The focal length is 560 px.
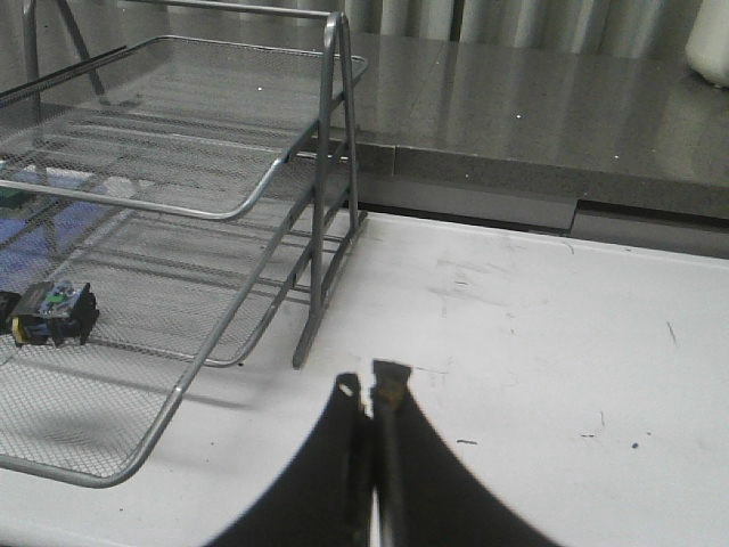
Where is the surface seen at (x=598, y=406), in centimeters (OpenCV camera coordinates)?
(19.6, 12.1, 46.8)

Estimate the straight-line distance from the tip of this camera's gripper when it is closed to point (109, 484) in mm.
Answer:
232

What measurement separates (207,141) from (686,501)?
467 millimetres

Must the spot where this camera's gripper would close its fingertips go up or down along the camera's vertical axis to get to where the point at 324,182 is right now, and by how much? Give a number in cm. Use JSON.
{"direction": "up", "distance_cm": 9.8}

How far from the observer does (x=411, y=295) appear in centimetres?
58.4

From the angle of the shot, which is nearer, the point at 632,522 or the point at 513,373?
the point at 632,522

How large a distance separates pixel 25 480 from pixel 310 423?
19.8cm

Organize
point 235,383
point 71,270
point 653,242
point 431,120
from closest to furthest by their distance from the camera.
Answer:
point 235,383
point 71,270
point 653,242
point 431,120

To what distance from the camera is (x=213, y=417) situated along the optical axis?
17.22 inches

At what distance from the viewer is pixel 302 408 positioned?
45.0 centimetres

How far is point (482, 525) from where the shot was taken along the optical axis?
6.3 cm

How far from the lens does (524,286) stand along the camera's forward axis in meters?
0.606

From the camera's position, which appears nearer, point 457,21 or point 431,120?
point 431,120

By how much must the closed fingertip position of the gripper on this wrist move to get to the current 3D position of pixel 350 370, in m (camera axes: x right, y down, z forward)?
(-0.012, 0.064, 0.372)

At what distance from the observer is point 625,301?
0.593 metres

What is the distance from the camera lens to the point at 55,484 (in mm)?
384

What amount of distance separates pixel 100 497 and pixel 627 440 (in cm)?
38.5

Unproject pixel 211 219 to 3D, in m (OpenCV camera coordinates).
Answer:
(-0.102, -0.028, 0.384)

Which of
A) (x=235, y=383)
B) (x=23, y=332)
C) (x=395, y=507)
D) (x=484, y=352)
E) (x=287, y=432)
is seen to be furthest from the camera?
(x=484, y=352)

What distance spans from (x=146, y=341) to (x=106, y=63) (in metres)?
0.294

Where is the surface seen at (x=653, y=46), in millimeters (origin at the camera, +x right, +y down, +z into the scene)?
(599, -439, 1162)

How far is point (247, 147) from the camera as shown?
19.21 inches

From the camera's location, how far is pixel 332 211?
1.895 feet

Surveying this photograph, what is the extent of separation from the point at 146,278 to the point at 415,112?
1.394 feet

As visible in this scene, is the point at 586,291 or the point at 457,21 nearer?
the point at 586,291

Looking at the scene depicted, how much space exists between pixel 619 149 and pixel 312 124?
1.422 feet

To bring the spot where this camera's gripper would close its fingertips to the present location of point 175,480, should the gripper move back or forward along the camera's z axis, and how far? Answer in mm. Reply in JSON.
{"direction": "forward", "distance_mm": 274}
